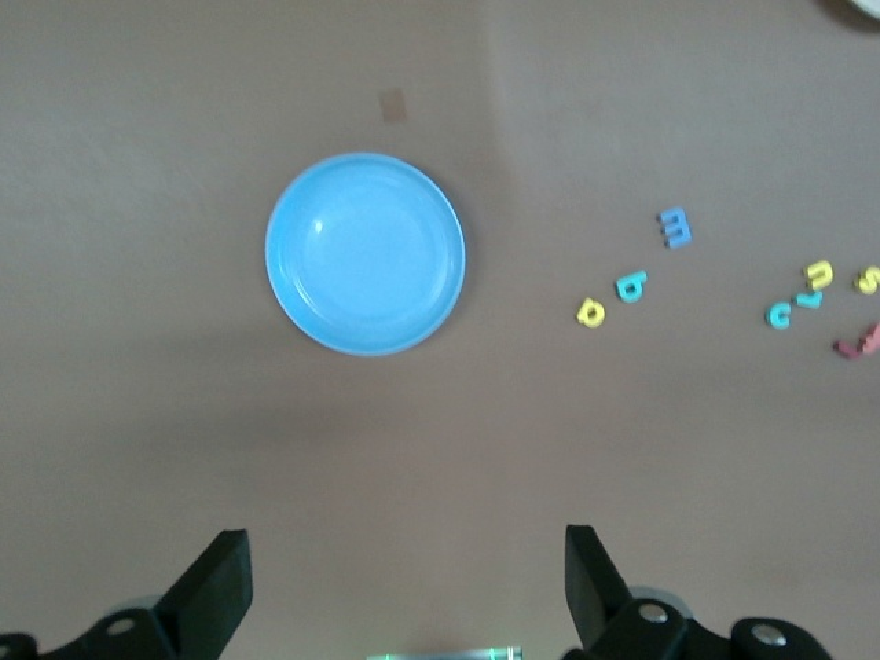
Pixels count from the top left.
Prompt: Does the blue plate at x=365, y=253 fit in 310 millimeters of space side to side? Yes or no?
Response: Yes

